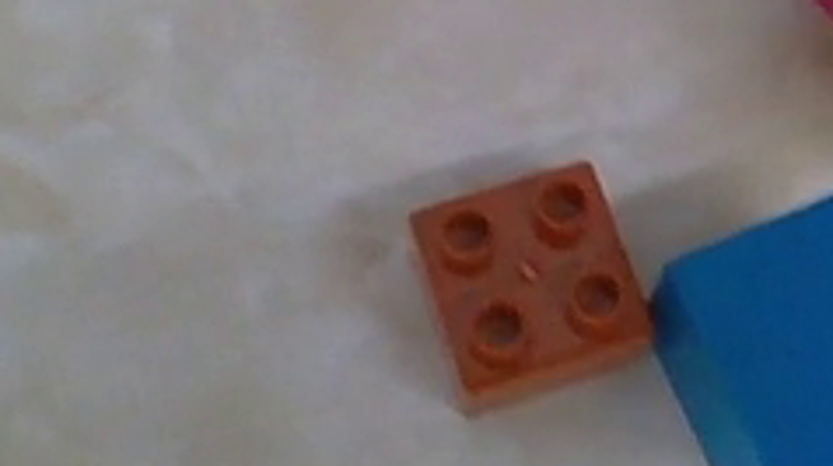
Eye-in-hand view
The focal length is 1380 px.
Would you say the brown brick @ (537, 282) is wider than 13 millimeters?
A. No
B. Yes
B
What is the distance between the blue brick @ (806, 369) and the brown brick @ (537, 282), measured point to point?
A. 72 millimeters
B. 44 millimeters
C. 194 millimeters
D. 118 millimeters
B
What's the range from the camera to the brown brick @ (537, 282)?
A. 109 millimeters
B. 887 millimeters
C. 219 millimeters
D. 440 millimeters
C
